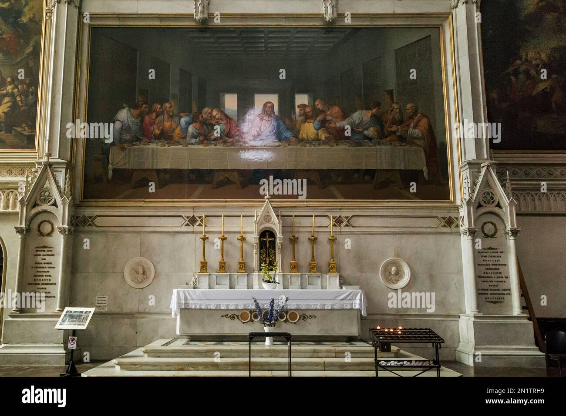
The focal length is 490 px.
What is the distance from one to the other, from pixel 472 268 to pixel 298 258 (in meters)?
4.18

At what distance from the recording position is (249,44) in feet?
43.7

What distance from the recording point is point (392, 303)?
39.8 feet

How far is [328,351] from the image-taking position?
32.0ft

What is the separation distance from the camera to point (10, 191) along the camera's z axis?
12.6 m

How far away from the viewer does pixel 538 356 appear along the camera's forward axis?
10.9 m

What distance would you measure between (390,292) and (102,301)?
7105 millimetres

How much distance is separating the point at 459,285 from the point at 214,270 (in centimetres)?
612

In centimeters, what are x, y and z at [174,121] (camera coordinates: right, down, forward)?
(-287, -229, 1296)

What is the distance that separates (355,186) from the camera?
501 inches

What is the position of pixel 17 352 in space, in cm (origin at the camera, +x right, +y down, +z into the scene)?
(-597, 325, 1102)

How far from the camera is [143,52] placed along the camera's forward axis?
1319cm

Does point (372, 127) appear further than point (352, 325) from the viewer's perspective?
Yes

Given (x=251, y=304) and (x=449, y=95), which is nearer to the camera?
(x=251, y=304)

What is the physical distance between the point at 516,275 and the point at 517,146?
361 centimetres

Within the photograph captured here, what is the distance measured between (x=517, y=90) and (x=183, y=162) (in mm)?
9101

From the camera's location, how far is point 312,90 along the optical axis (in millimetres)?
13141

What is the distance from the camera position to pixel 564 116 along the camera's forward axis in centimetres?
1305

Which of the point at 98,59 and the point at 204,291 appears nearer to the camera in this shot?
the point at 204,291

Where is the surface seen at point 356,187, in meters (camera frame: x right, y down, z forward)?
(1.92, -0.54, 12.72)

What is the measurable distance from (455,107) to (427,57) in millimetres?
1625
